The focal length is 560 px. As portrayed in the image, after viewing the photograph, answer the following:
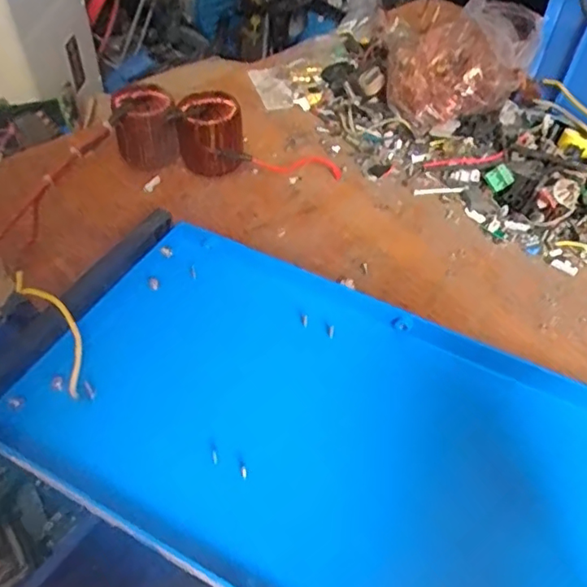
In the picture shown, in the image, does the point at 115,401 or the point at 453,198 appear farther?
the point at 453,198

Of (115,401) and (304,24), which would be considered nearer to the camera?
(115,401)

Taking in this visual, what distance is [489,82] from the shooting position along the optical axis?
23.12 inches

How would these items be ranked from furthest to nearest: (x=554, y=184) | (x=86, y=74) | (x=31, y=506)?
(x=86, y=74)
(x=31, y=506)
(x=554, y=184)

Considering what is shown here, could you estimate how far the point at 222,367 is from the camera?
0.431 meters

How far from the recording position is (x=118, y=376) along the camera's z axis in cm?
40.6

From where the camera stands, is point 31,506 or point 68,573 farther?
point 31,506

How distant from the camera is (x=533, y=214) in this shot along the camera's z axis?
21.87 inches

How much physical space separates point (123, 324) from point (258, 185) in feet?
0.828

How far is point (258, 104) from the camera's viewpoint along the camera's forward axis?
716mm

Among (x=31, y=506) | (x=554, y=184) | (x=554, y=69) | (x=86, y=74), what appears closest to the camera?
(x=554, y=184)

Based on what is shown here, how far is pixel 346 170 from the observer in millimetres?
618

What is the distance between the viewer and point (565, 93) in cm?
61.7

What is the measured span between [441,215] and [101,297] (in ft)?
1.121

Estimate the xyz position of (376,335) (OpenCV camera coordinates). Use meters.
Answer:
(0.057, 0.029, 0.389)

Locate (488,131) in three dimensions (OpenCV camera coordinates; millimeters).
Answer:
(210, -175, 606)

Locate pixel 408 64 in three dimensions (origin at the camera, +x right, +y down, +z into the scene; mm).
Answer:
(129, -257, 631)

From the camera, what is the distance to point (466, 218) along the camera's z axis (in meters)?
0.563

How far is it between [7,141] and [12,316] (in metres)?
0.407

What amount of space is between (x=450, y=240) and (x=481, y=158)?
0.434 feet

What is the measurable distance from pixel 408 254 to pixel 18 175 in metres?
0.421

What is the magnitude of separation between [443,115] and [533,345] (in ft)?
0.938

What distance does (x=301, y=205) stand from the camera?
0.577 meters
